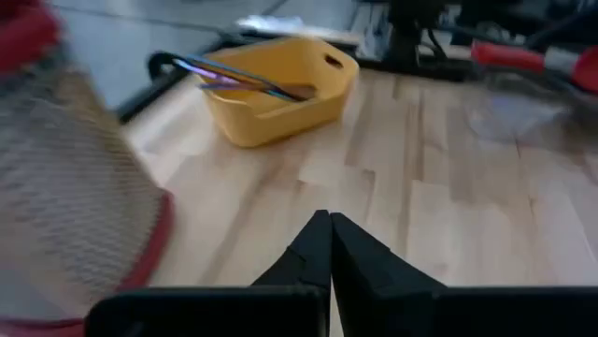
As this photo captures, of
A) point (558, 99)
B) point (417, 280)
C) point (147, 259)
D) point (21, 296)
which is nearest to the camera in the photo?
point (417, 280)

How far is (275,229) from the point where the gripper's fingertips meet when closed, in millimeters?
215

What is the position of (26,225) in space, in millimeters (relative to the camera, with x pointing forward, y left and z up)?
(169, 155, -30)

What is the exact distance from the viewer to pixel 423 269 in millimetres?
287

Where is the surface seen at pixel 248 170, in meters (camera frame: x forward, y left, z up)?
(0.381, 0.067, 0.000)

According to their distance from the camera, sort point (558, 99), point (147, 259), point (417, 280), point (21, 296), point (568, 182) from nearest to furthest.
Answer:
point (417, 280) → point (21, 296) → point (147, 259) → point (568, 182) → point (558, 99)

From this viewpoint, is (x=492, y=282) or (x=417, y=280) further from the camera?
(x=492, y=282)

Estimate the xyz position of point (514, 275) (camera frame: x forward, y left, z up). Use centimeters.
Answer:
(28.3, -20.1, -9.9)

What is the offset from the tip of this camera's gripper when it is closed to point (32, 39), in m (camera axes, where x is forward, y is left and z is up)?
(0.054, 0.157, 0.091)

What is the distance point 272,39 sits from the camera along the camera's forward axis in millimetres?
663

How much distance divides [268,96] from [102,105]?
0.886 ft

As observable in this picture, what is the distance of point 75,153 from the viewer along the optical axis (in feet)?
0.631

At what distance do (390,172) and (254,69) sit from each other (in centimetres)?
26.4

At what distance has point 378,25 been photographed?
560mm

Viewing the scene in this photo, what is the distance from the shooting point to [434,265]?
29.0cm

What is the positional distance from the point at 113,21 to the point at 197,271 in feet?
10.606

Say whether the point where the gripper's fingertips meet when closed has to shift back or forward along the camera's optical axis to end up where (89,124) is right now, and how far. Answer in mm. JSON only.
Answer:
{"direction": "forward", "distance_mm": 94}

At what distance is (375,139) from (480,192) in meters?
0.151

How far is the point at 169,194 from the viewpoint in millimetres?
325

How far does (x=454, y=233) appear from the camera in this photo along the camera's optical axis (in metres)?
0.318

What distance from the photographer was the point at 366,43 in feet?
1.943

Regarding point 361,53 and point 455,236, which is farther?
point 361,53

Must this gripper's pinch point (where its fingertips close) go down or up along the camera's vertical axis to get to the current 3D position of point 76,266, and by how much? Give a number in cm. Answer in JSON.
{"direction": "down", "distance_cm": 4.5}

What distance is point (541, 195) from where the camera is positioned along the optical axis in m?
0.362

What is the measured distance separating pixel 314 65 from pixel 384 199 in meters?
0.265

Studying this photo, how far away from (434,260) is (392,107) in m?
0.284

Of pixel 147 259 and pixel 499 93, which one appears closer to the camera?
pixel 147 259
